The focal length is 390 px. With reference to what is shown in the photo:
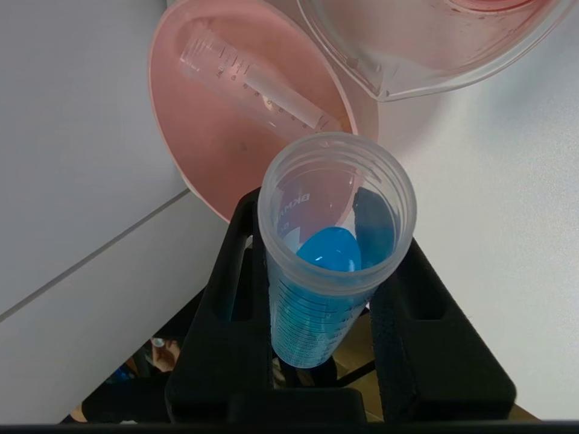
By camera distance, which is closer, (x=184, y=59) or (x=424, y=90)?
(x=424, y=90)

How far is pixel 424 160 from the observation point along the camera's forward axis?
0.250 m

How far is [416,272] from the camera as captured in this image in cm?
9.1

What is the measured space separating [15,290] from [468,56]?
36.9 cm

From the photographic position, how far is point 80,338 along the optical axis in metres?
0.456

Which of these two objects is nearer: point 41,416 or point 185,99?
point 185,99

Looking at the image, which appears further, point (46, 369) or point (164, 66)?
point (46, 369)

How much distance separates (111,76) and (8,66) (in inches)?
2.84

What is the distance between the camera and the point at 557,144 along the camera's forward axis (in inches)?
7.92

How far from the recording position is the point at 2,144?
0.244m

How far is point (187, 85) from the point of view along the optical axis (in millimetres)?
254

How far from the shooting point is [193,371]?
0.226ft

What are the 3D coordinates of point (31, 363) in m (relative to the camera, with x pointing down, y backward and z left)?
(0.151, -0.394, 0.267)

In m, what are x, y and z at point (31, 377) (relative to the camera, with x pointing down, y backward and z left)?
(0.173, -0.412, 0.278)

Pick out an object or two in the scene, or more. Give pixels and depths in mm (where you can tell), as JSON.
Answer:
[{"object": "pink bowl", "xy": [201, 133], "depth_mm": 276}, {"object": "empty clear tube", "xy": [253, 90]}]

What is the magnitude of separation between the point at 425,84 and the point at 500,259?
0.599 ft

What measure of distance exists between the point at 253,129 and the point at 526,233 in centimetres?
19.4

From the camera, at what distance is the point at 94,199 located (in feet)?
1.105
